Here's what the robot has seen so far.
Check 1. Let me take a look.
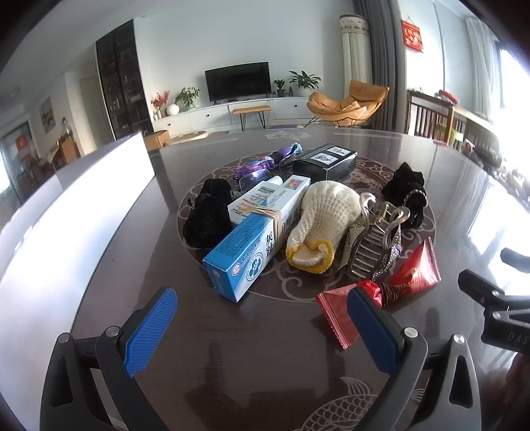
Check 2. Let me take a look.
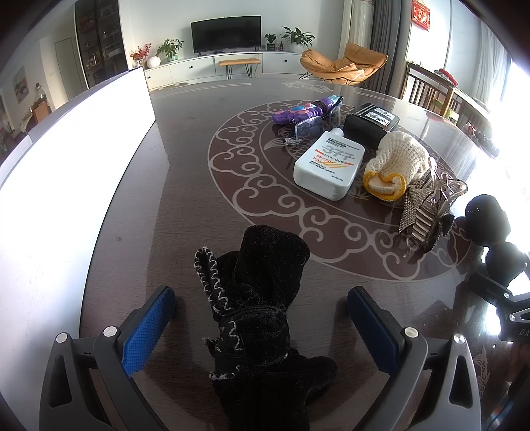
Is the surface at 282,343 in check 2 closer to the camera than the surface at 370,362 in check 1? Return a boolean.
true
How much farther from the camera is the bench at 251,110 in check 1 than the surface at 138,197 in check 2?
2.123 m
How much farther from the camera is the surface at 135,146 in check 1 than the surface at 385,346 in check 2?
0.272 m
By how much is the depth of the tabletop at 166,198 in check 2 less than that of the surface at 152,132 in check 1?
2.452 m
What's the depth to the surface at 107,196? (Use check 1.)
0.262 m
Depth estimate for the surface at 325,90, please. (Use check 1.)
2.380 m
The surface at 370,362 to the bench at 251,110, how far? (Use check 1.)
2.703 m
